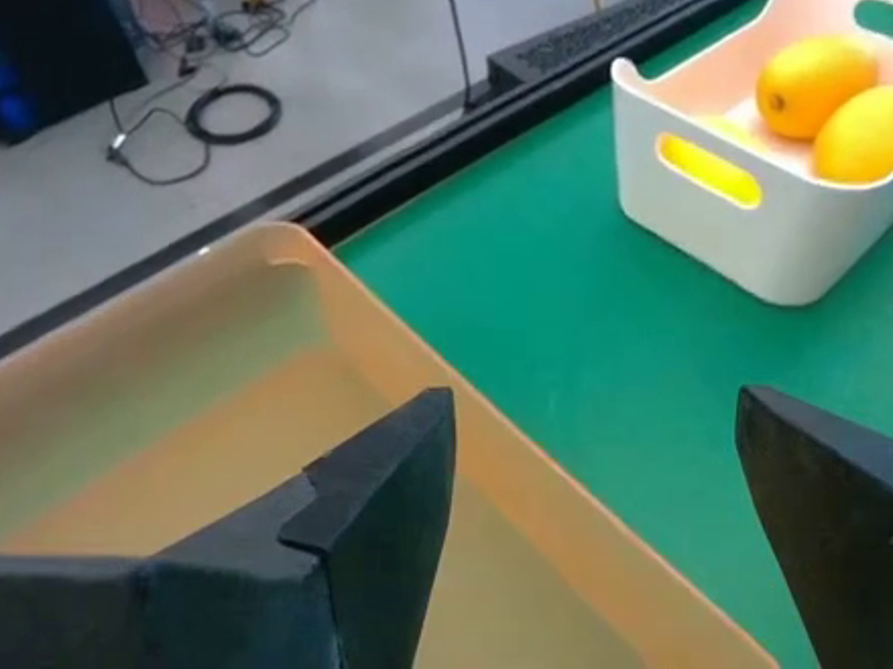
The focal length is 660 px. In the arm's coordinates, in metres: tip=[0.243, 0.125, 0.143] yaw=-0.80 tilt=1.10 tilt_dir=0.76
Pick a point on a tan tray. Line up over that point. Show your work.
Tan tray: at (182, 405)
Where the gripper would land: below the picture
Gap right in the picture ~ -0.158 m
Gap up in the picture ~ 0.099 m
Picture right, in the arm's axes = (cos(yaw), sin(yaw)) = (cos(-0.80), sin(-0.80)) = (0.697, -0.717)
Picture up, in the arm's axes = (-sin(yaw), cos(yaw)) = (0.717, 0.697)
Move = gap right * picture right + gap up * picture up = -0.158 * (0.697, -0.717) + 0.099 * (0.717, 0.697) = (-0.039, 0.182) m
Goal = tip + move = (0.243, 0.125) + (-0.039, 0.182) = (0.204, 0.307) m
Distance to move = sqrt((-0.039)**2 + 0.182**2) = 0.186 m
Lined up to begin with (within 0.02 m)? 0.186 >= 0.02, so no
